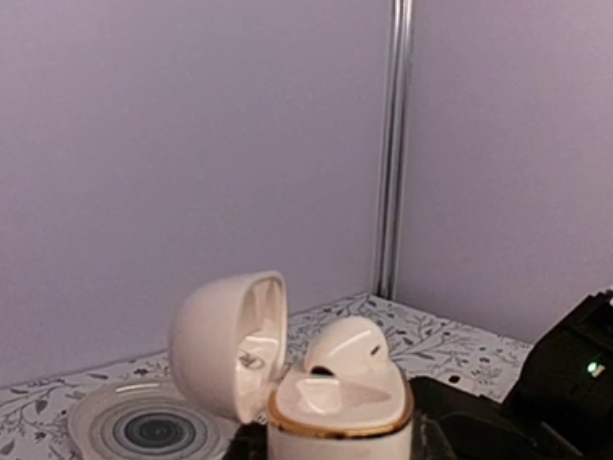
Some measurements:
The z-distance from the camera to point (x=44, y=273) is 62 cm.
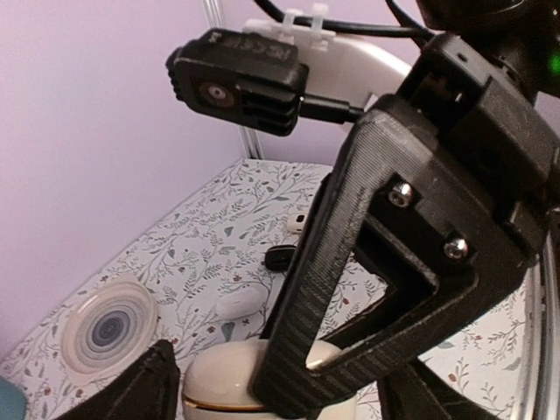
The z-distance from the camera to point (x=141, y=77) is 55 cm.
